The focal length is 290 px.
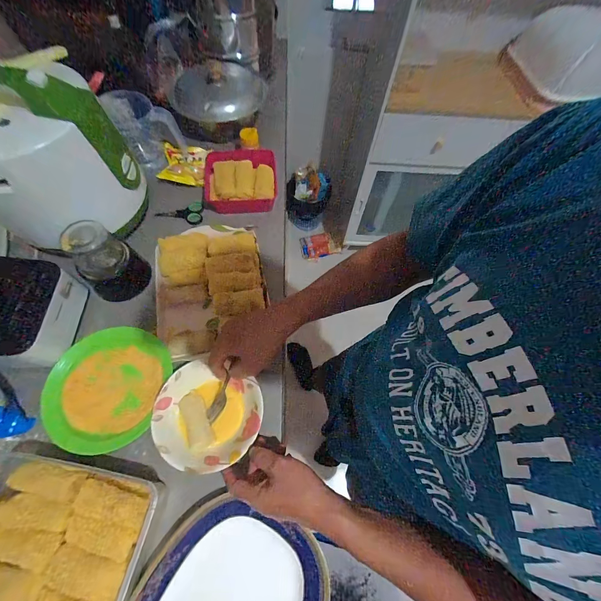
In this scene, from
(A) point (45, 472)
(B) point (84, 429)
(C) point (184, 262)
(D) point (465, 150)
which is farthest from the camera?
(D) point (465, 150)

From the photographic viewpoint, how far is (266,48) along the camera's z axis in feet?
2.71

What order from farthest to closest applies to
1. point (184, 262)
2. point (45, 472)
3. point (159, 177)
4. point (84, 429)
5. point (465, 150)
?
point (465, 150) > point (159, 177) > point (184, 262) > point (84, 429) > point (45, 472)

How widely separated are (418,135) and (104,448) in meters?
1.17

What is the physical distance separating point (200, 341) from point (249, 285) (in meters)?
0.14

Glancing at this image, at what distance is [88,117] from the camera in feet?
1.53

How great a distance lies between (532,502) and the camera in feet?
0.58

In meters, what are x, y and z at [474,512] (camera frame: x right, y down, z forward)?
(0.134, 0.163, 0.220)

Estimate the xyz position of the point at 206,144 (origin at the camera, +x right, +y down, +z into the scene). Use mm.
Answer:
(-251, -414, 771)

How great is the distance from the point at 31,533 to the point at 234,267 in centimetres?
45.0

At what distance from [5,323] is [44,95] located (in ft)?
1.13

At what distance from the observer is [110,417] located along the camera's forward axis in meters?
0.48

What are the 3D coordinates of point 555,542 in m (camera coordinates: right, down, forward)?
(0.153, 0.145, 0.171)

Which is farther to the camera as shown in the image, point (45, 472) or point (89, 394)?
point (89, 394)

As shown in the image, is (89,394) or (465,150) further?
(465,150)

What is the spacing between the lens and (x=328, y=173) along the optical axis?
1.40m

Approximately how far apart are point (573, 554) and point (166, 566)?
1.525ft

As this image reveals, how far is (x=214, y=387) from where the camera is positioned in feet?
1.65

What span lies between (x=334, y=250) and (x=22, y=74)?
133.1 cm

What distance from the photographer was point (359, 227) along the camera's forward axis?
140.7cm

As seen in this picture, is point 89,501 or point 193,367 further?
point 193,367

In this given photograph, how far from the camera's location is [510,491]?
0.19 m

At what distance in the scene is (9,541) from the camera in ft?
1.18
